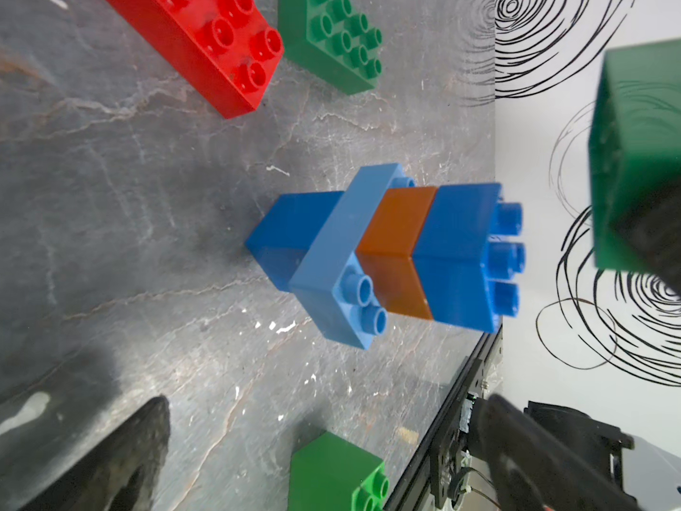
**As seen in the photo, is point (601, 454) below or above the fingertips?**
below

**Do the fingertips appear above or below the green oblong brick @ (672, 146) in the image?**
below

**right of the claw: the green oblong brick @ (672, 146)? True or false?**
true

